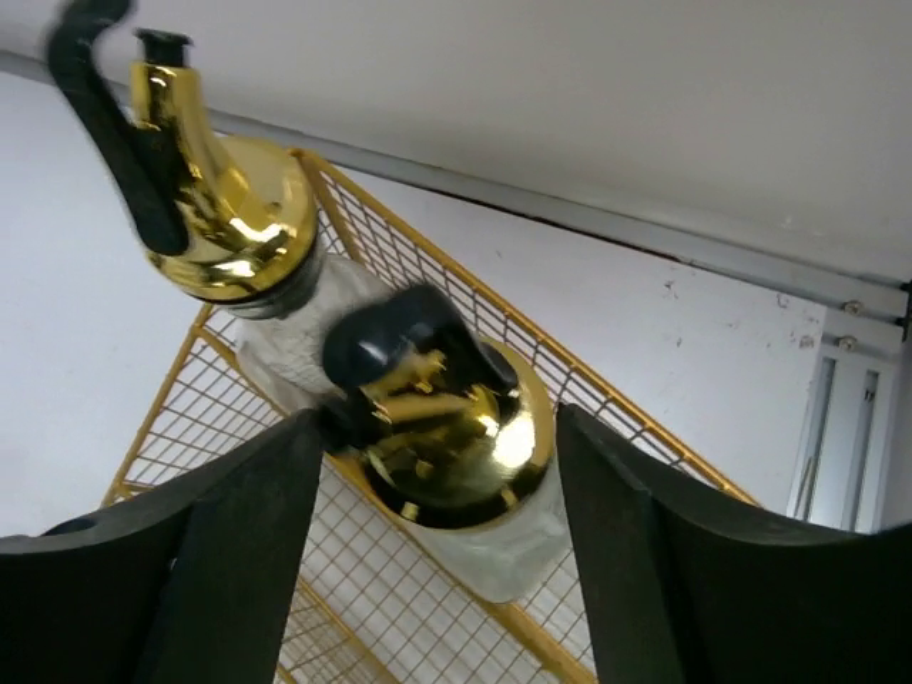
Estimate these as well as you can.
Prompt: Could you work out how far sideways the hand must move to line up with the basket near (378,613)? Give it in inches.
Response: left 1.8 inches

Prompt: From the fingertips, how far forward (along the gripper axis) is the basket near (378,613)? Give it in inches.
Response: 0.8 inches

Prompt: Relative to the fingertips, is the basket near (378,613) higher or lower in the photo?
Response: lower

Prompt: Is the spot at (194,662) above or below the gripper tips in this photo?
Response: below

